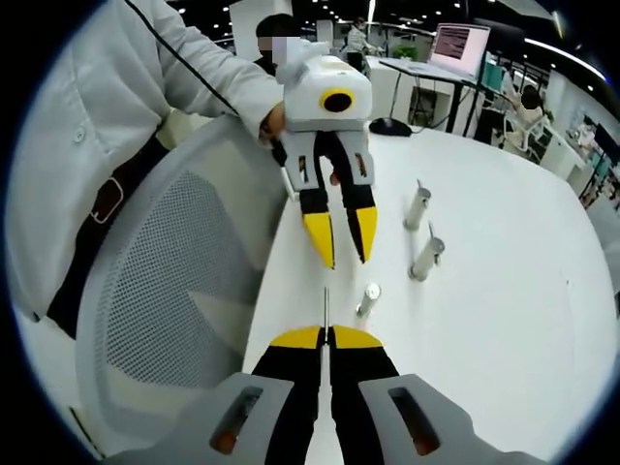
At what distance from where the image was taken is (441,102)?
1471 millimetres

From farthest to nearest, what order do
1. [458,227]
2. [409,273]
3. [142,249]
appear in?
1. [458,227]
2. [409,273]
3. [142,249]

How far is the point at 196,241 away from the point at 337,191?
8.74 inches

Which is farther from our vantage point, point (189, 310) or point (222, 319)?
point (222, 319)

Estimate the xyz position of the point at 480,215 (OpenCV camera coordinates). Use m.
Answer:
(0.281, -0.037, 0.277)

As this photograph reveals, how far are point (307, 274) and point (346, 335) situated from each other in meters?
0.146

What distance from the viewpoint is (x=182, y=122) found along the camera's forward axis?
4.268ft

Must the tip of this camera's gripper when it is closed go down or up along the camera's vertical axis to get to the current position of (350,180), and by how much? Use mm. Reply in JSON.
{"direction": "up", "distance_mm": 113}

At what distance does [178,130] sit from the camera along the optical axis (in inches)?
53.18

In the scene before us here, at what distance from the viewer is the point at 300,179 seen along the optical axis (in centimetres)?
17.0

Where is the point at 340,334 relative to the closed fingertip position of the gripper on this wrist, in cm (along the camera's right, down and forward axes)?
(0.8, -0.9, -2.4)

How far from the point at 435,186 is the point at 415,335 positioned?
0.861 ft

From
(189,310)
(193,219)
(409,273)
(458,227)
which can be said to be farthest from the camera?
(458,227)

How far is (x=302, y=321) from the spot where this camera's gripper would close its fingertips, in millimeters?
90

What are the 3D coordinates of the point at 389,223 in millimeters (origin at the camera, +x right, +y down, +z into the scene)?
(100, -19, 279)

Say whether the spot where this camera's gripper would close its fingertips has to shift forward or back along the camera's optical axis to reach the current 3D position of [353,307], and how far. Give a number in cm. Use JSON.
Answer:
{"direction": "forward", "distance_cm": 8.9}

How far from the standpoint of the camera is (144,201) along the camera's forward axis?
153 millimetres

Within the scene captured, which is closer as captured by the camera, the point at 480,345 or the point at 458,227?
the point at 480,345

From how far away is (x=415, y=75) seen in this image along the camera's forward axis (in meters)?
0.397

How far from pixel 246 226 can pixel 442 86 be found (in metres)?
2.103

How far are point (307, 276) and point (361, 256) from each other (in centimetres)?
8.6

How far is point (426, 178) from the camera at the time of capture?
1.101 ft

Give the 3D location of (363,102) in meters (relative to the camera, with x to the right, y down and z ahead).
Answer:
(0.036, -0.110, 0.139)

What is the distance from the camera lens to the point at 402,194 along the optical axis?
1.026 ft

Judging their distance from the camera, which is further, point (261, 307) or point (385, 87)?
point (385, 87)

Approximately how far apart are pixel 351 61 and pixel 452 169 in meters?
3.181

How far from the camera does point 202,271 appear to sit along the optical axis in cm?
21.2
